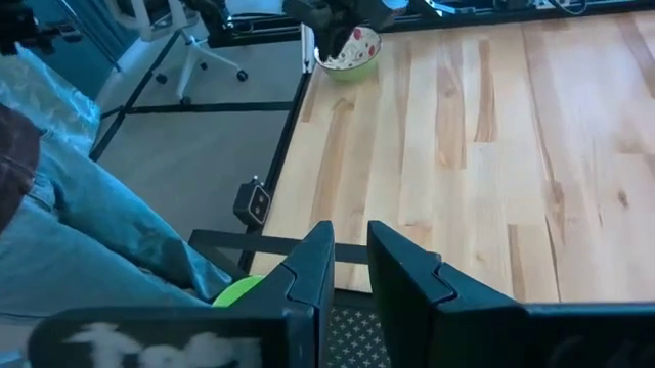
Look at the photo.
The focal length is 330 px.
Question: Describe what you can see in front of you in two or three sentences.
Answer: My two dark gripper fingers point towards a workspace, where a patterned bowl sits near the far edge and another robot arm part reaches over it. To the left, a person in jeans is beside the work area, and an office chair base stands on the floor further back. A bright green object is partly hidden behind my gripper.

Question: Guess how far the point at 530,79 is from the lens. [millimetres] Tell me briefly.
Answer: The point at 530,79 is at a depth of 521 mm.

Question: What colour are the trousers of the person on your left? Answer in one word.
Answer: Blue

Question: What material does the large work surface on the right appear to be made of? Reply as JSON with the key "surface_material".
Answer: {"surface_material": "wood"}

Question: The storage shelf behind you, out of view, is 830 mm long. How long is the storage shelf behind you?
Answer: The storage shelf behind me is 830 mm long.

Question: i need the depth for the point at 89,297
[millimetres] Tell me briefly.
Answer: Relative to the camera, the point at 89,297 sits at a depth of 711 mm.

